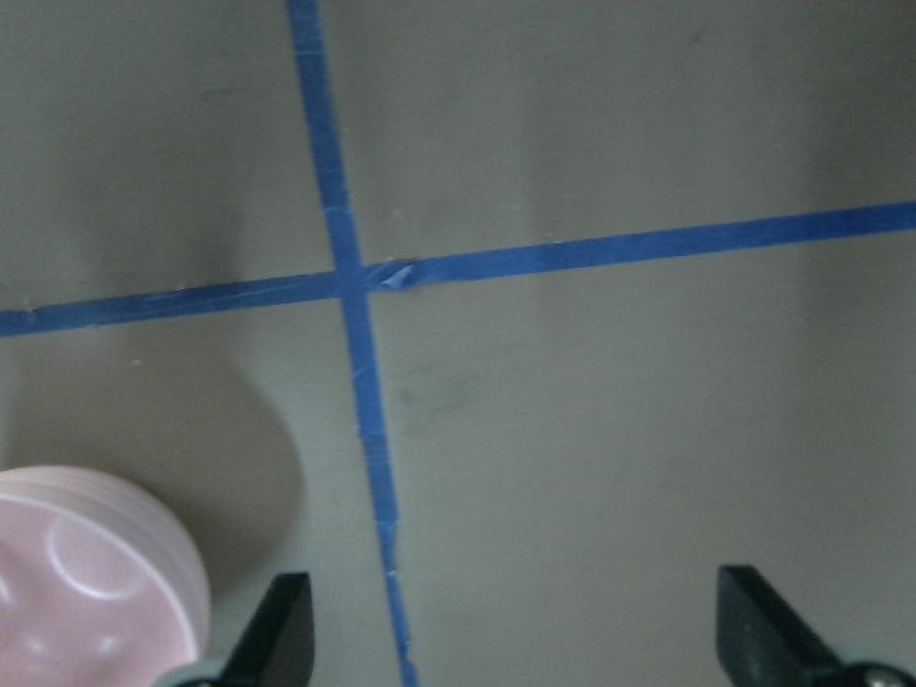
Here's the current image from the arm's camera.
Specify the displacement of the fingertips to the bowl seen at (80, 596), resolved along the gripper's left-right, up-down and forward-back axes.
left 16.7 cm; down 5.5 cm; forward 10.1 cm
